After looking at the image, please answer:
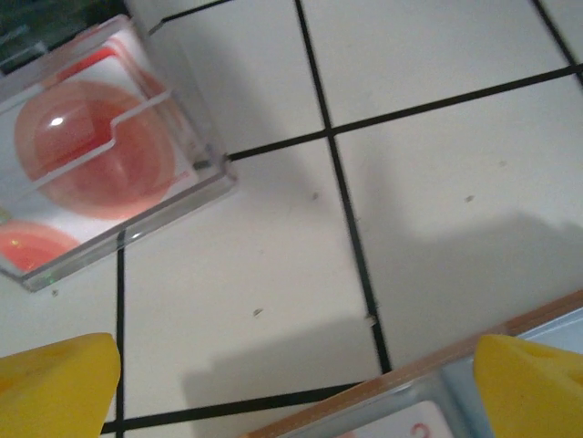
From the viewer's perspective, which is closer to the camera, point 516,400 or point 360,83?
point 516,400

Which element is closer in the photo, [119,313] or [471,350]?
[471,350]

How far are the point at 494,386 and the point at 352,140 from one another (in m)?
0.101

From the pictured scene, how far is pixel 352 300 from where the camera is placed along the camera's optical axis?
5.11 inches

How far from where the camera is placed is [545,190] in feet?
0.422

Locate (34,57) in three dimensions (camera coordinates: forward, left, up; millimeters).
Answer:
(140, 100, 64)

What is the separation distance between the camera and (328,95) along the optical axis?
162 millimetres

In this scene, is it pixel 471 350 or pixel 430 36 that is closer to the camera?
pixel 471 350

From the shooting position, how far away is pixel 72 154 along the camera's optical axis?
13.0 cm

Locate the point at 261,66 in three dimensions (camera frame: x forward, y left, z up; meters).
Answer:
(0.175, 0.014, 0.076)

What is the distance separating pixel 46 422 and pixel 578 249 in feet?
0.510

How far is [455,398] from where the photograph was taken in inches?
4.20

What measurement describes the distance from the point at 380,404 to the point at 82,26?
0.570ft

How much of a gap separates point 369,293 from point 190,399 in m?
0.075

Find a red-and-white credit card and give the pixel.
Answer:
(401, 425)

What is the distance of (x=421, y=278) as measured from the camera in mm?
127

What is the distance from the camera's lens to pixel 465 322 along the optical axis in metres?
0.120

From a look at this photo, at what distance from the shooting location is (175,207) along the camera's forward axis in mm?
154
